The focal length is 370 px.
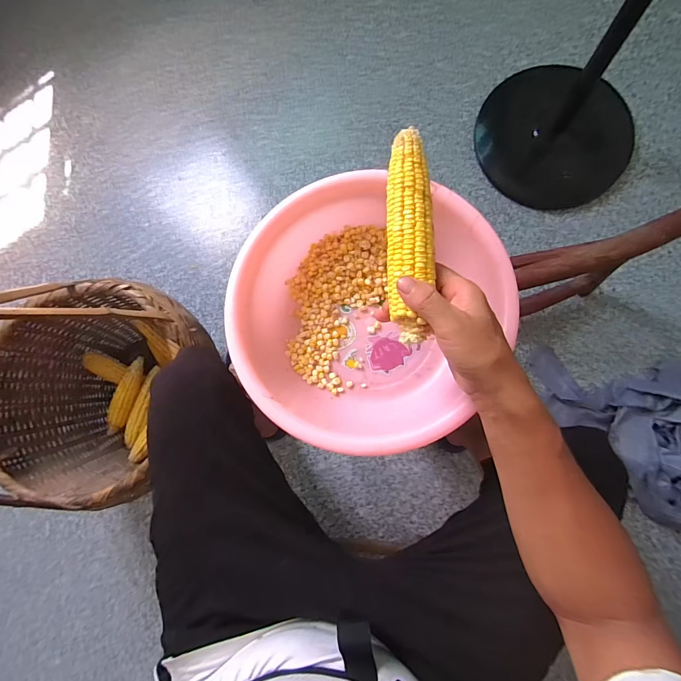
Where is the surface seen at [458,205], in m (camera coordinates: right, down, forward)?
(0.134, -0.152, 0.419)

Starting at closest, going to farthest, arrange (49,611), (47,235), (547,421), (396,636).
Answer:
(547,421)
(396,636)
(49,611)
(47,235)

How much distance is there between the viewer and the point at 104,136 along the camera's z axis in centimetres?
101.0

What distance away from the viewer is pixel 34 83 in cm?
103.8

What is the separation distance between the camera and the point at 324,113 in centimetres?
95.1

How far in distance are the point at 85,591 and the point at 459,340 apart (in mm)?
1052

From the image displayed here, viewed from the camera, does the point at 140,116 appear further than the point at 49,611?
Yes

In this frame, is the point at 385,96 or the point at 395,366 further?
the point at 385,96

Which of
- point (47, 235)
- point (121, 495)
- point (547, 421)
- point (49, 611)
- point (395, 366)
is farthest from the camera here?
point (47, 235)

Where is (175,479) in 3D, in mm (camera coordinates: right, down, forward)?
(-180, 152, 406)

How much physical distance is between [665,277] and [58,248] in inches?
58.83

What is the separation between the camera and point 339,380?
0.503 m

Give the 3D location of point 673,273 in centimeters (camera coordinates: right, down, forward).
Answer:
(75.9, -15.3, 84.4)

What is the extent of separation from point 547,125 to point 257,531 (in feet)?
3.197

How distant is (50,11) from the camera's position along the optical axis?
108.5 cm

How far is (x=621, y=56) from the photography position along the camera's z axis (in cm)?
88.6

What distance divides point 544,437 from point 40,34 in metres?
1.612

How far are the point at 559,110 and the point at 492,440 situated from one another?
809 mm

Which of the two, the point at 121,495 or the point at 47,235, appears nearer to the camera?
the point at 121,495

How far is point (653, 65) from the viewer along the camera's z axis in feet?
2.845

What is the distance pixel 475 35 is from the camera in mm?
937

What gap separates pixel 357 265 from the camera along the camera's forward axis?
50.9 centimetres

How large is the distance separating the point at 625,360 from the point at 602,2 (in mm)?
859
